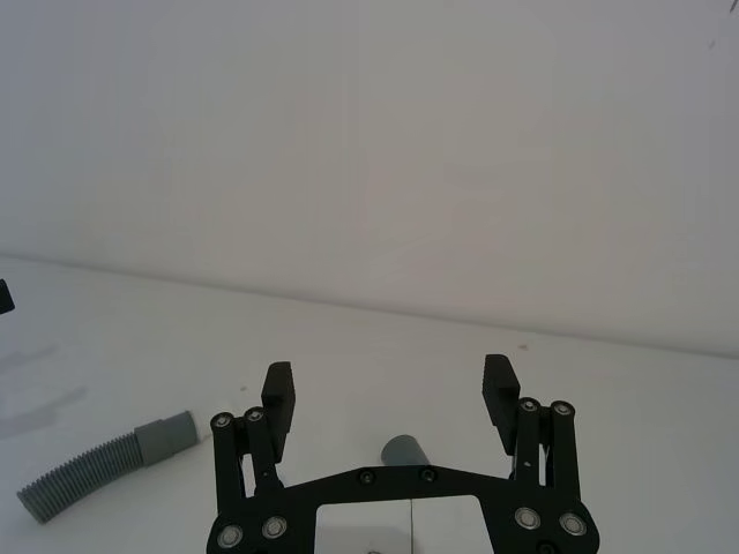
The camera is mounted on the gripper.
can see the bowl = no
white desk position in the image = (x=625, y=394)
